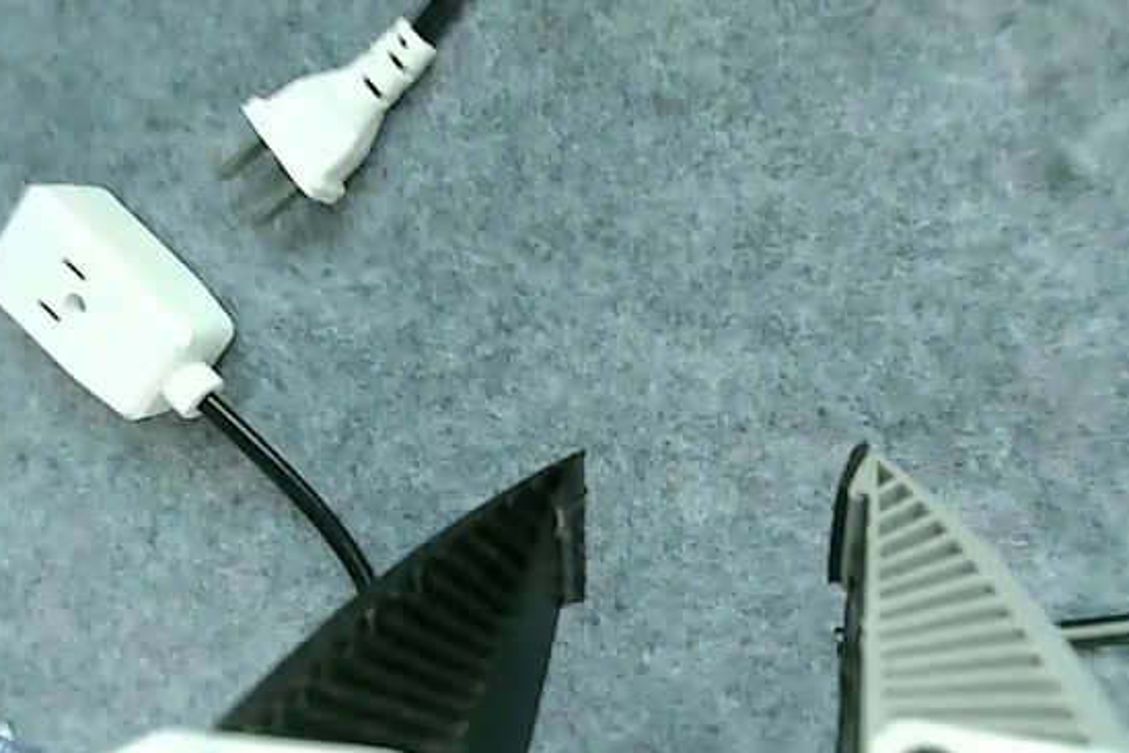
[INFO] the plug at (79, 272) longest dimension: 5.4 cm
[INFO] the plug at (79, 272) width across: 3.3 cm
